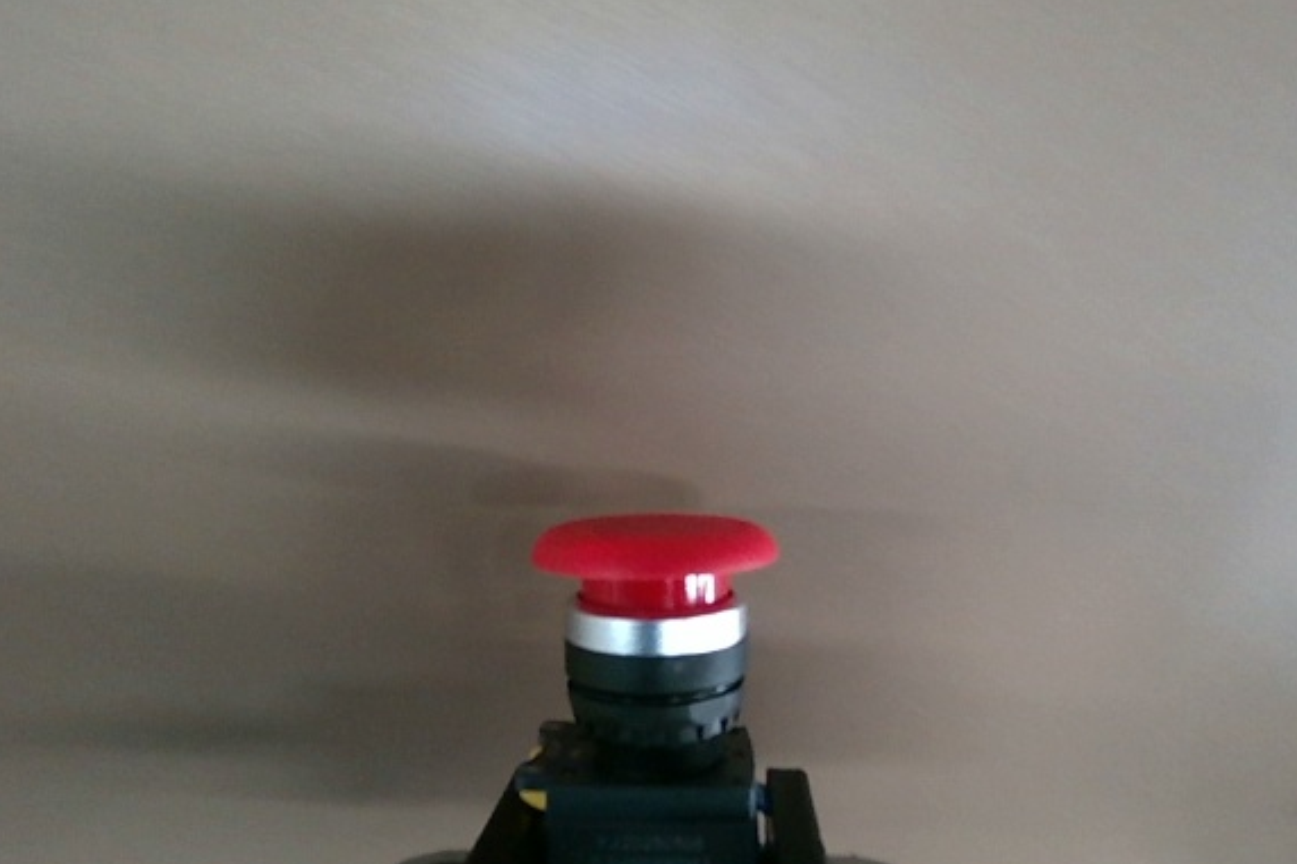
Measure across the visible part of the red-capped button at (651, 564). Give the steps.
Actual span: about 3.8 cm
Opposite edges: (536, 564), (769, 564)
Apparent span = 769 - 536 = 233 px
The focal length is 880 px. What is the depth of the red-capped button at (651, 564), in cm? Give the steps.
Distance from the camera = focal length * actual span / apparent span = 880 * 3.8 / 233 = 14.4 cm
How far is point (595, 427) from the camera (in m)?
0.169
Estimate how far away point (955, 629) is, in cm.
19.7
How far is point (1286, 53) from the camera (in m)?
0.165
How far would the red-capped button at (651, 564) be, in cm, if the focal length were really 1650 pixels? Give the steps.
Distance from the camera = focal length * actual span / apparent span = 1650 * 3.8 / 233 = 26.9 cm
